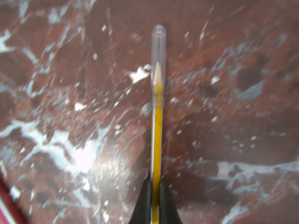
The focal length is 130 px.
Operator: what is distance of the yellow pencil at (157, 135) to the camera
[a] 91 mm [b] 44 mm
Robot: a
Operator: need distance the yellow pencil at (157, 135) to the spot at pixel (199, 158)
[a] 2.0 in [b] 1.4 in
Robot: b
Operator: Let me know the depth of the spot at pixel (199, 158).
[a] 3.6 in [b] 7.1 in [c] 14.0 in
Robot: a
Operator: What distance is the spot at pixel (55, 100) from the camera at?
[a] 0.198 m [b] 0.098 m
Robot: b
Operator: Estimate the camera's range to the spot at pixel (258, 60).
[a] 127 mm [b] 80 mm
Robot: b
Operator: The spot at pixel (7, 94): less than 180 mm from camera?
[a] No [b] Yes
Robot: b
